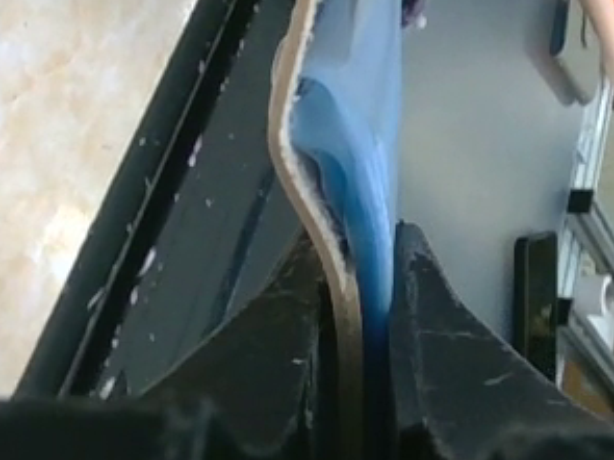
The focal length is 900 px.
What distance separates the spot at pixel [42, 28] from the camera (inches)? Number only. 15.5
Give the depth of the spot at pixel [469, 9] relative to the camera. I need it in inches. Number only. 28.8
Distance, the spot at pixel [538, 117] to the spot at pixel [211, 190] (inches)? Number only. 18.8
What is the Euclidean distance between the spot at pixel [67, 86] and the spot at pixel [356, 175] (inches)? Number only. 13.0
